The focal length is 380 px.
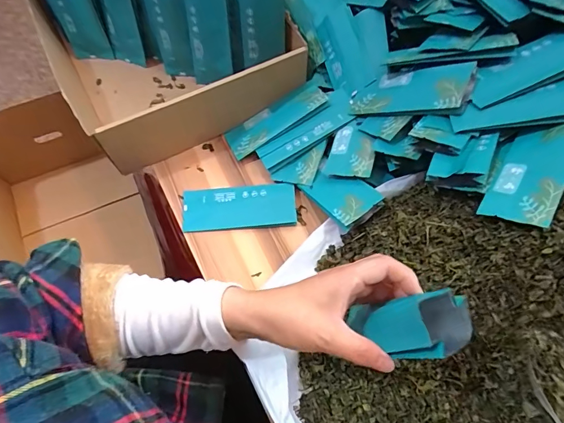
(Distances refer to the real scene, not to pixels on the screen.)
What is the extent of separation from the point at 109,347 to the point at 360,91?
0.394 meters

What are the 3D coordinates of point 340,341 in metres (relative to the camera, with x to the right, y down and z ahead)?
(0.041, 0.091, 0.253)

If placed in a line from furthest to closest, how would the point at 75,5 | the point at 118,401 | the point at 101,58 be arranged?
the point at 101,58
the point at 75,5
the point at 118,401

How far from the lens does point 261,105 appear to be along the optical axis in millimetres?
502

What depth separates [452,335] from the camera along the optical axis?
0.229m

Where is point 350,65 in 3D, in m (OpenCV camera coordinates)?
(0.090, -0.186, 0.504)

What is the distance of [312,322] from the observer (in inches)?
10.09

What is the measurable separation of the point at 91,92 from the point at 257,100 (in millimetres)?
238

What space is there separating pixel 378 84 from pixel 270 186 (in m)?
0.177

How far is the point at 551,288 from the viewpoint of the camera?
11.69 inches

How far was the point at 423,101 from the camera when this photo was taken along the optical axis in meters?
0.407

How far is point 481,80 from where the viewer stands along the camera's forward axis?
0.403 meters

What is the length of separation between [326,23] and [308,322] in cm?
44.3

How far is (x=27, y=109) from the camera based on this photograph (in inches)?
26.52

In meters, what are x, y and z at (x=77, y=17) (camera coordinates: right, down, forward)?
(-0.265, -0.249, 0.525)

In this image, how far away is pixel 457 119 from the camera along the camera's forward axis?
387mm

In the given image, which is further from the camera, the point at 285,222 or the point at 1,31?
the point at 1,31

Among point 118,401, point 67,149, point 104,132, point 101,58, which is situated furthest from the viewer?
point 67,149

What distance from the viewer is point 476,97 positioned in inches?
15.40

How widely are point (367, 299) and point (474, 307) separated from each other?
0.098 meters

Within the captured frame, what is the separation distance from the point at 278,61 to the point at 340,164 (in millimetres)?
141

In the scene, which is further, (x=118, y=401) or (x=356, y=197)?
(x=356, y=197)

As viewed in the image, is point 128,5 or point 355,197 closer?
point 355,197
